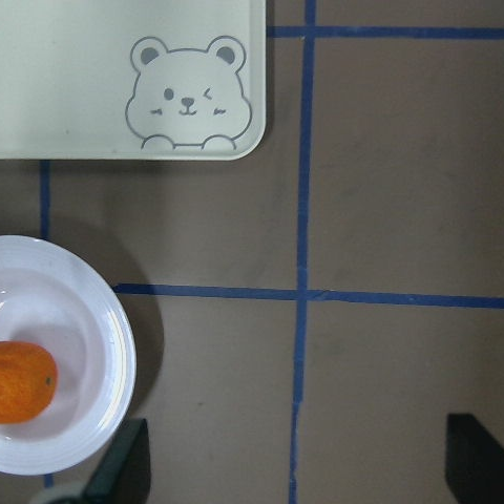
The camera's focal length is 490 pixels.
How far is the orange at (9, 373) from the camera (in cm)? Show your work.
True span ≈ 6.9 cm
Edges: (9, 341), (9, 422)
Apparent span = 422 - 341 = 81 px
Distance from the camera = focal length * true span / apparent span = 490 * 6.9 / 81 = 41.7 cm
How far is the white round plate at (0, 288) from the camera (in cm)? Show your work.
True span ≈ 22.5 cm
Edges: (27, 237), (27, 474)
Apparent span = 474 - 237 = 237 px
Distance from the camera = focal length * true span / apparent span = 490 * 22.5 / 237 = 46.5 cm
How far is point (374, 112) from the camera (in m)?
0.434
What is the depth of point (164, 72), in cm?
44.0
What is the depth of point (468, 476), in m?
0.132
